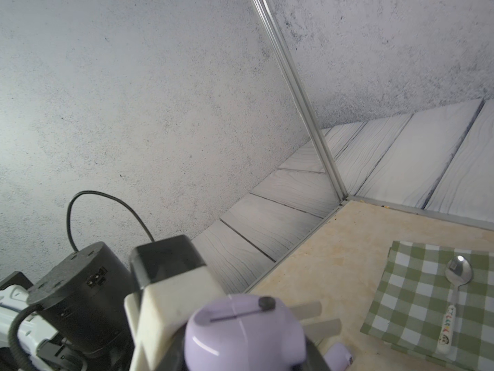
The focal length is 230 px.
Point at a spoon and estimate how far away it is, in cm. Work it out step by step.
Location: (458, 274)
Edge pixels: (450, 349), (460, 255)
Apparent span = √((460 - 450)² + (349 - 255)²) = 95 px
True span ≈ 15.9 cm
Distance = focal length × true span / apparent span = 230 × 15.9 / 95 = 38.5 cm
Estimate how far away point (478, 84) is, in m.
0.398
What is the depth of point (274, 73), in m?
0.707
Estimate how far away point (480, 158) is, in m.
0.442
